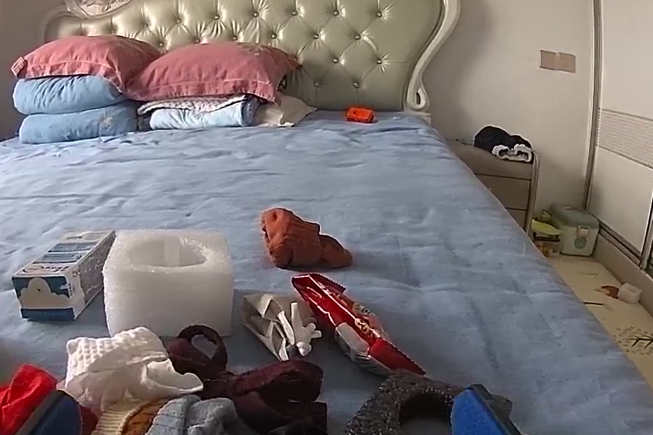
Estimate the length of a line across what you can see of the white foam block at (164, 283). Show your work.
True size ≈ 8.1 cm
Opposite edges: (104, 283), (233, 283)
Size in the image = 233 - 104 = 129 px
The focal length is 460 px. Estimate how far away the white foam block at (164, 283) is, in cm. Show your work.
Depth = focal length × true size / size in the image = 460 × 8.1 / 129 = 28.9 cm
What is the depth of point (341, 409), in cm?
23.0
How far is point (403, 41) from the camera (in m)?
1.78
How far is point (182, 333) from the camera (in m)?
0.27
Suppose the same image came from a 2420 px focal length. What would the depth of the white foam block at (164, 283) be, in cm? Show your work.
Depth = focal length × true size / size in the image = 2420 × 8.1 / 129 = 152.0 cm
